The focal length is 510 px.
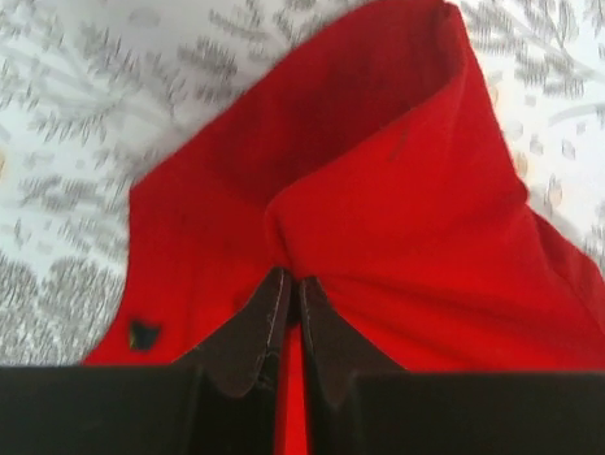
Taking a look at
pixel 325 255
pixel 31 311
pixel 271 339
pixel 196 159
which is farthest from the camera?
pixel 31 311

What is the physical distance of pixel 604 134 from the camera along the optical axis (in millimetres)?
239

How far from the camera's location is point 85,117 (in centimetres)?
21.5

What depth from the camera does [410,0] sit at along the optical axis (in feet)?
0.671

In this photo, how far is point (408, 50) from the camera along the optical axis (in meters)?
0.209

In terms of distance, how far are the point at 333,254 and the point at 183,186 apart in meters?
0.077

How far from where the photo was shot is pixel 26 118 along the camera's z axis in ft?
0.698

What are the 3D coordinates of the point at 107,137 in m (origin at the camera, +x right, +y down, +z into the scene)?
(-0.085, -0.039, 0.219)

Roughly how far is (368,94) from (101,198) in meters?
0.128

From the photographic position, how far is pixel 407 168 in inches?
7.85

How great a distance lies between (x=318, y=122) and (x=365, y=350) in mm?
148

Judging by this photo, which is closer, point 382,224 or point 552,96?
point 382,224

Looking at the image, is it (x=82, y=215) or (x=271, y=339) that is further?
(x=82, y=215)

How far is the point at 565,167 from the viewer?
24.4 centimetres

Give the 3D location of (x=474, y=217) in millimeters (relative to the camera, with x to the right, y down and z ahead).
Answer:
(75, -4, 222)

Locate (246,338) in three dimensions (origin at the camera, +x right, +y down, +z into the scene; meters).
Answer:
(-0.010, 0.020, 0.092)

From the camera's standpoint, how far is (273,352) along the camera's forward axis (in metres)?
0.087

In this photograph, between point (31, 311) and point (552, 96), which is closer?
point (552, 96)

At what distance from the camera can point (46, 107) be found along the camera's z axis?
21.1 centimetres

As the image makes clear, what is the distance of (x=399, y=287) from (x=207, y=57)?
12.6 cm

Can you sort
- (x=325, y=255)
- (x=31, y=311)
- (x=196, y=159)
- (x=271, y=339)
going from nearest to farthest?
1. (x=271, y=339)
2. (x=325, y=255)
3. (x=196, y=159)
4. (x=31, y=311)

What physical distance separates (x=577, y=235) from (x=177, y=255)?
201 millimetres

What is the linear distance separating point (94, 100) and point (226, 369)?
172 mm
